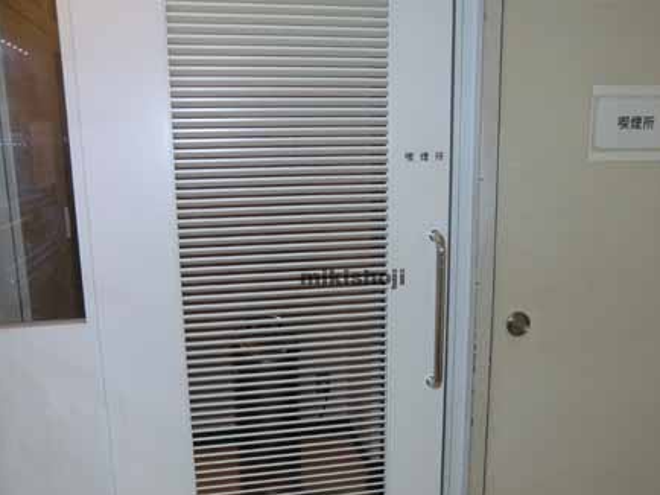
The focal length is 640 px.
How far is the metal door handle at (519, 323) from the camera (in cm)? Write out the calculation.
Endpoints: (517, 310), (517, 337)
Real size ≈ 7.8 cm
Size in pixels = 337 - 310 = 27 px
Depth = focal length × real size / size in pixels = 640 × 7.8 / 27 = 184.9 cm
